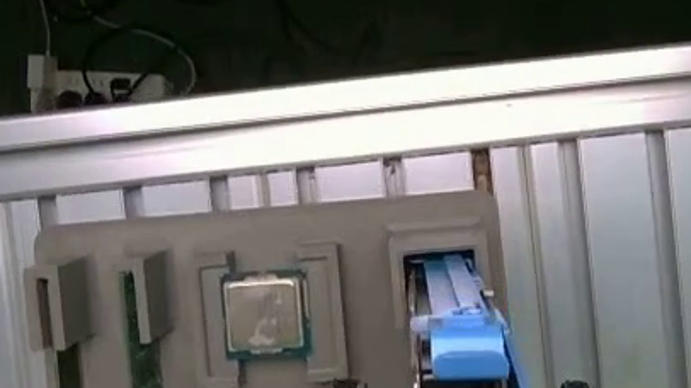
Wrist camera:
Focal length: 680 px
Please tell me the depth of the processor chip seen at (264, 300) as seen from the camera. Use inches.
~11.2in.
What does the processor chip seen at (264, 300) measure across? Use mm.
~34mm.
